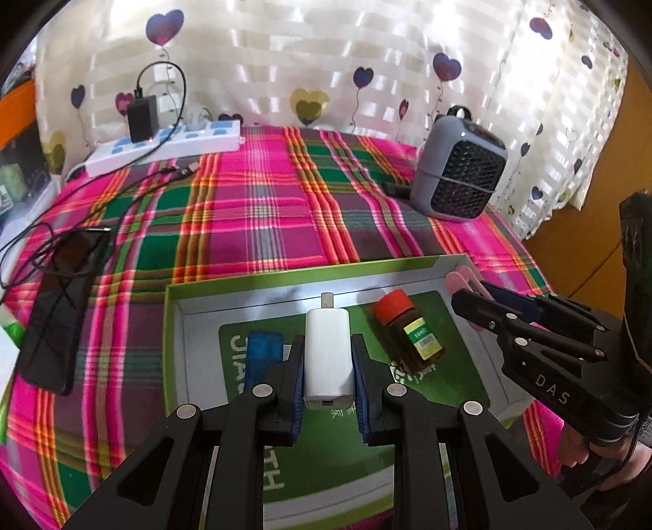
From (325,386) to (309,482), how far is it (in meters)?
0.078

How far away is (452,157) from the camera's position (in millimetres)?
221

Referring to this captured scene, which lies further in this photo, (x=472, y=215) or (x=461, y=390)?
(x=472, y=215)

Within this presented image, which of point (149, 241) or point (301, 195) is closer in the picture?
point (149, 241)

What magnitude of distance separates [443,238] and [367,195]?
0.339 feet

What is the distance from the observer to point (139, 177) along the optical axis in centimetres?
23.9

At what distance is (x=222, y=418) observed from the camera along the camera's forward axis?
6.5 centimetres

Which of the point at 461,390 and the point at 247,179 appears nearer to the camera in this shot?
the point at 461,390

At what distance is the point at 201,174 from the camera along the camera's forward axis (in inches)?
10.13

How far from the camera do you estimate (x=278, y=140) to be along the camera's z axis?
1.143 feet

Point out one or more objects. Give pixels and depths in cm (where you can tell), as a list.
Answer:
- white power strip [163,147]: 25.8 cm
- shallow green-and-white box [310,271]: 15.9 cm
- black phone [61,310]
- red cap [393,308]: 16.1 cm
- grey fan heater [461,167]: 23.0 cm
- white charger plug [328,353]: 9.5 cm

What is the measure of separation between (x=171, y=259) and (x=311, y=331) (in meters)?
0.146

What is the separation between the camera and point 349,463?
4.63 inches

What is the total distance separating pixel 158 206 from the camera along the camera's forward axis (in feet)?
0.697

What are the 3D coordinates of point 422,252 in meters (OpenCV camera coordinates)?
(0.101, -0.025, 0.247)

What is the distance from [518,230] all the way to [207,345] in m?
1.009

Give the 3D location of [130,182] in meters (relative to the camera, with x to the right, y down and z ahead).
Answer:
(-0.248, -0.120, 0.231)

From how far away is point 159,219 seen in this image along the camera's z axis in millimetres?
200
